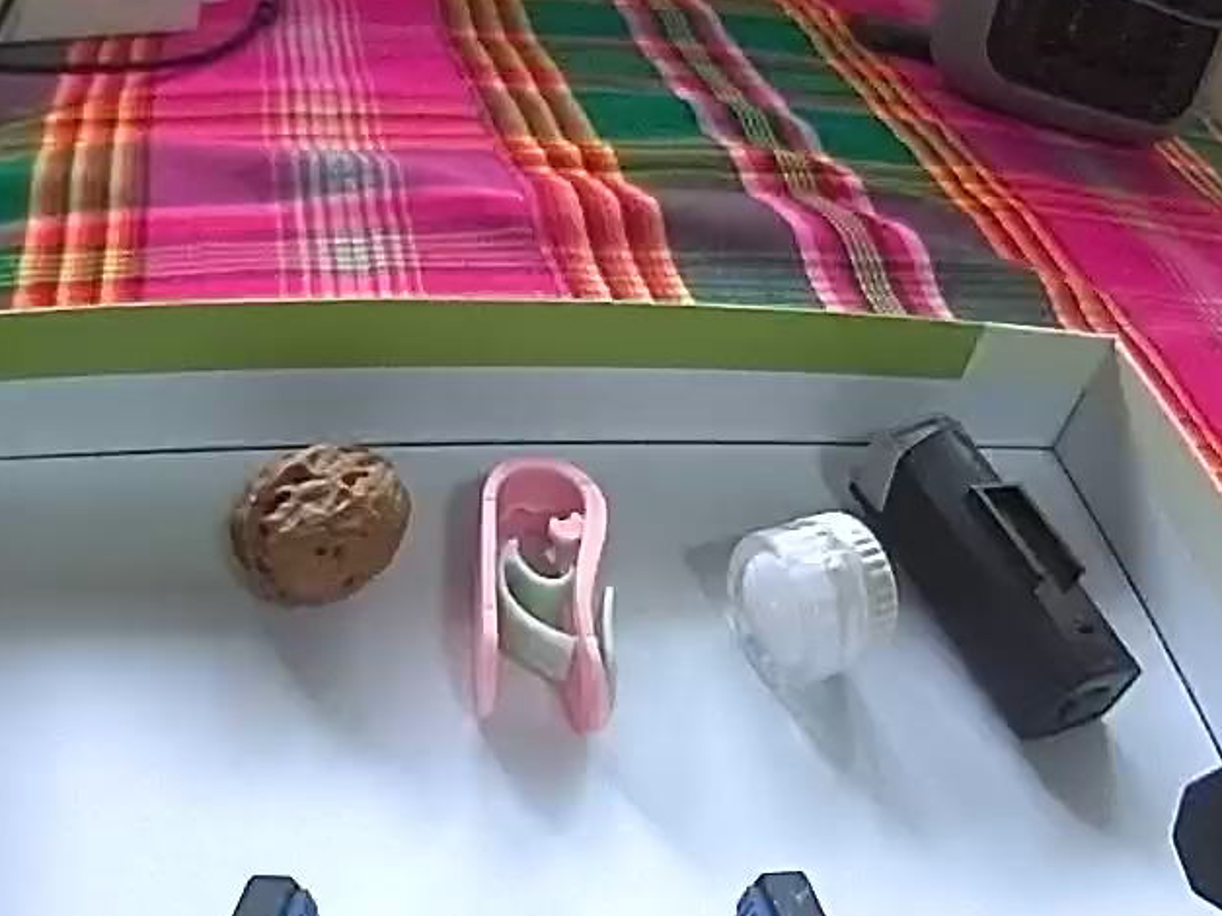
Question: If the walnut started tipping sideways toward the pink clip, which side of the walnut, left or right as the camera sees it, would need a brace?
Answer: right

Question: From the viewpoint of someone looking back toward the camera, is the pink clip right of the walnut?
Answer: no

